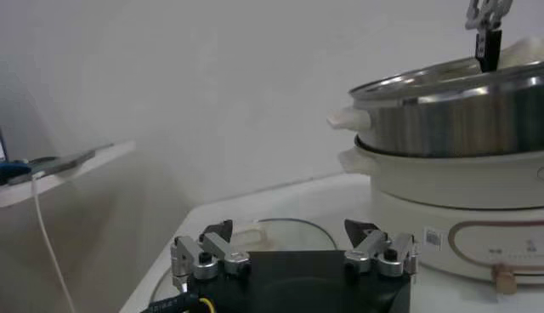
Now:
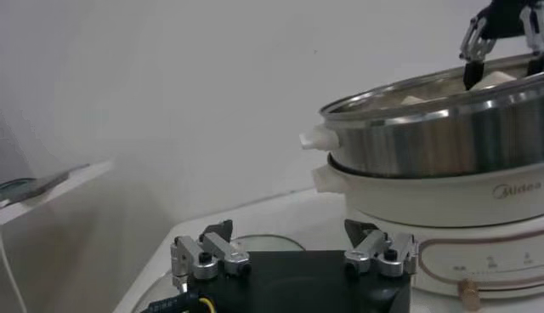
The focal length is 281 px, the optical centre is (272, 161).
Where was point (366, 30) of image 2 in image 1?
[393, 14]
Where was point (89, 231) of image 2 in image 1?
[110, 211]
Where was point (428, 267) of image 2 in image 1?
[462, 250]
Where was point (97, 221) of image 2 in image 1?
[118, 201]
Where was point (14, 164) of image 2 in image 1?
[42, 143]
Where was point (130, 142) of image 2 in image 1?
[152, 124]
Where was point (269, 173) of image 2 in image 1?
[288, 158]
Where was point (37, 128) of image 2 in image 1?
[63, 108]
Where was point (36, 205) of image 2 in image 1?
[68, 178]
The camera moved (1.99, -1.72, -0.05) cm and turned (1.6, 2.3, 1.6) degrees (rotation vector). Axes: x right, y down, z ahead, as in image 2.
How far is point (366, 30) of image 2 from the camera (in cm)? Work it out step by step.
In image 1: (393, 14)
Lens distortion: small
With the camera's turn undone = (393, 14) rotated by (-1.6, -2.3, -1.6) degrees = (374, 23)
Disparity in x = 374 − 366 = 8 px, too small to triangulate
Depth by eye ≈ 65.2 cm
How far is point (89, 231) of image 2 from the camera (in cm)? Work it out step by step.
In image 1: (110, 211)
Lens distortion: small
With the camera's turn undone = (110, 211) rotated by (-1.6, -2.3, -1.6) degrees = (95, 225)
Disparity in x = 95 − 89 = 6 px, too small to triangulate
Depth by eye ≈ 77.3 cm
